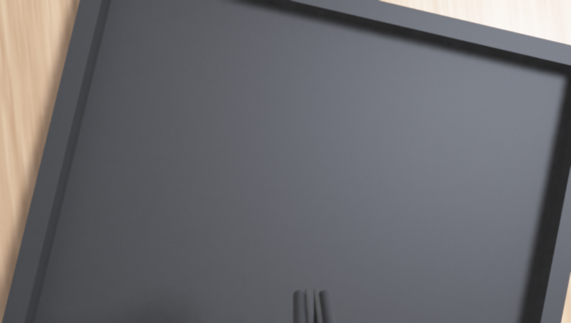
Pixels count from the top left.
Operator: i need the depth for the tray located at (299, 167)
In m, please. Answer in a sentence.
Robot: It's roughly 0.180 m from the lens.
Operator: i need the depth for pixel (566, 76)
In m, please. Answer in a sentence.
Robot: It's roughly 0.186 m from the lens.
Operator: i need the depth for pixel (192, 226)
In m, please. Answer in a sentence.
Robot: It's roughly 0.178 m from the lens.
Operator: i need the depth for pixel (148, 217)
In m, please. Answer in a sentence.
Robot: It's roughly 0.177 m from the lens.
